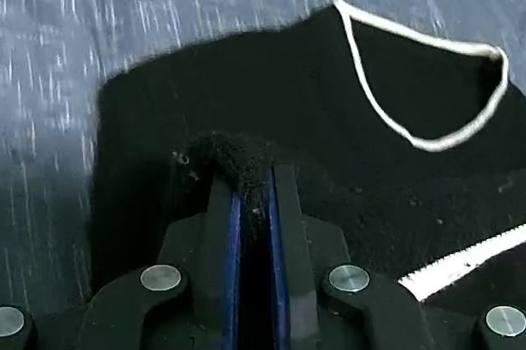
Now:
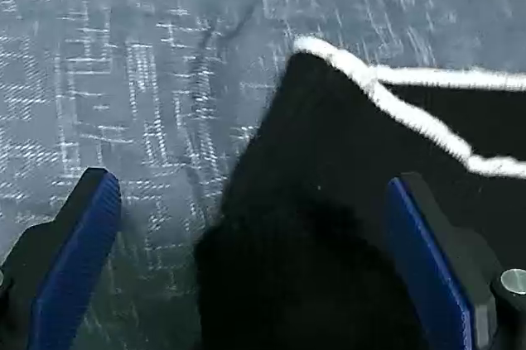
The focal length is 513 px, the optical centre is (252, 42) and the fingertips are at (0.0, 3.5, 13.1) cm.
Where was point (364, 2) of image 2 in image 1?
out of view
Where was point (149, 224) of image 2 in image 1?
[54, 62]
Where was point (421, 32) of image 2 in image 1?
out of view
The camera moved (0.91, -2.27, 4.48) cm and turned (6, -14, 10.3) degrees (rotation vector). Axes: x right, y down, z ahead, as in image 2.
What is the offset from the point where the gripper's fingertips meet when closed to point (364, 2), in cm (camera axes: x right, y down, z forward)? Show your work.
In image 1: out of view, so can't triangulate
Estimated depth ~ 25.4 cm
Right of the camera ~ 5.7 cm
Down from the camera ~ -2.0 cm
From the fingertips = (right, down, depth) - fingertips = (5.7, -2.0, 25.4) - (0.0, 3.5, 13.1) = (5.7, -5.5, 12.3) cm
Is that point where the fingertips would close? no
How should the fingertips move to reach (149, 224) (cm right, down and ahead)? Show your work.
In image 1: (54, 62)
Lens distortion: too large to triangulate
Estimated depth ~ 16.7 cm
Right of the camera ~ -3.6 cm
Down from the camera ~ 6.3 cm
From the fingertips = (right, down, depth) - fingertips = (-3.6, 6.3, 16.7) - (0.0, 3.5, 13.1) = (-3.6, 2.8, 3.6) cm
Is that point where the fingertips would close? no
